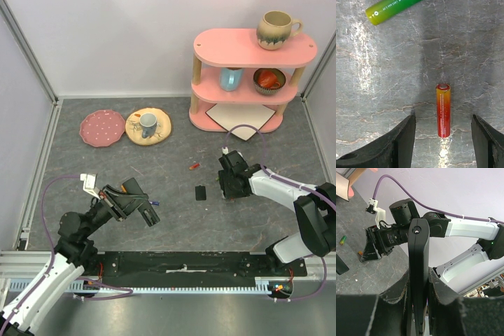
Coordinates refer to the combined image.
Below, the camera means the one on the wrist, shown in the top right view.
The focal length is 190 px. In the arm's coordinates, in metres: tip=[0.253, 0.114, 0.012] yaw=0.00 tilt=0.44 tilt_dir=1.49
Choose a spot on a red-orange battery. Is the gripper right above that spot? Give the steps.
Red-orange battery: at (443, 110)
Where the gripper would land: (442, 119)
Error right in the image ≈ 0.001 m
Error up in the image ≈ 0.011 m
Image right, in the arm's axes = (cos(yaw), sin(yaw)) = (cos(0.00), sin(0.00)) = (1.000, 0.000)
Image up, in the arm's axes = (-sin(yaw), cos(yaw)) = (0.000, 1.000)
Move = error right × image right + error up × image up = 0.001 × (1.000, 0.000) + 0.011 × (0.000, 1.000) = (0.001, 0.011) m
New position = tip + move = (0.253, 0.114) + (0.001, 0.011) = (0.254, 0.125) m
Length of the move = √(0.001² + 0.011²) = 0.011 m
Lined up (within 0.02 m)? 0.011 < 0.02, so yes
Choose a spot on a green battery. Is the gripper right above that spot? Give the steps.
Green battery: at (401, 2)
Where the gripper would land: (442, 119)
Error right in the image ≈ -0.023 m
Error up in the image ≈ 0.083 m
Image right, in the arm's axes = (cos(yaw), sin(yaw)) = (cos(0.00), sin(0.00)) = (1.000, 0.000)
Image up, in the arm's axes = (-sin(yaw), cos(yaw)) = (0.000, 1.000)
Move = error right × image right + error up × image up = -0.023 × (1.000, 0.000) + 0.083 × (0.000, 1.000) = (-0.023, 0.083) m
New position = tip + move = (0.253, 0.114) + (-0.023, 0.083) = (0.230, 0.197) m
Length of the move = √((-0.023)² + 0.083²) = 0.086 m
Lined up (within 0.02 m)? 0.086 ≥ 0.02, so no
